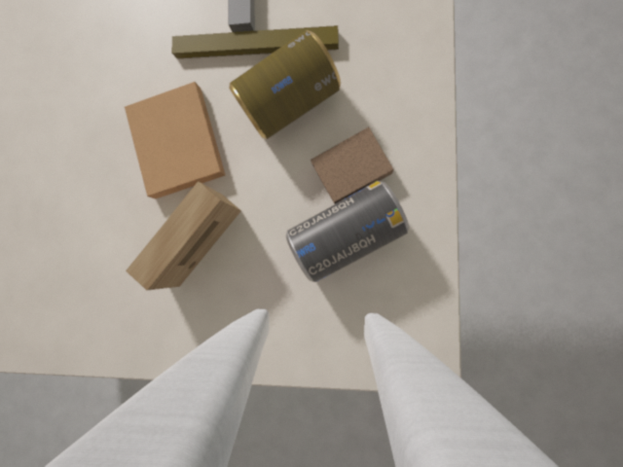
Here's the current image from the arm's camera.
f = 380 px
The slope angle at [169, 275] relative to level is 90°.
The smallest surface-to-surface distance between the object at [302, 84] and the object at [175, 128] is 2 in.
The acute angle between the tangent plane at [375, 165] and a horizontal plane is 0°.
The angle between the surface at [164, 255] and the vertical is 90°.
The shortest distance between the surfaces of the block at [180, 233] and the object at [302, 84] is 3 in.
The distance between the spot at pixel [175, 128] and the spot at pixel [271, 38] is 6 in.
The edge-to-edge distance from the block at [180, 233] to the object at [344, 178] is 4 in.
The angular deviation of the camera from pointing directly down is 8°.
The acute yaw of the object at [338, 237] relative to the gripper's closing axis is 30°.
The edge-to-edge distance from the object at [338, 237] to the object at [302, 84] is 4 in.
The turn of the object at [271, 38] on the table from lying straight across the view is 0°.
